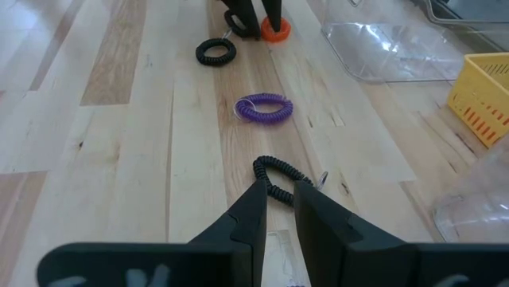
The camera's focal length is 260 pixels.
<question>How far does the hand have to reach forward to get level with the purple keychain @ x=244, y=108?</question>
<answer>about 16.1 centimeters</answer>
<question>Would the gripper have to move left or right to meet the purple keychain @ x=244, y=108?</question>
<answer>left</answer>
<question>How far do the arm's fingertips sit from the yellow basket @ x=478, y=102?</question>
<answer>about 27.4 centimeters</answer>
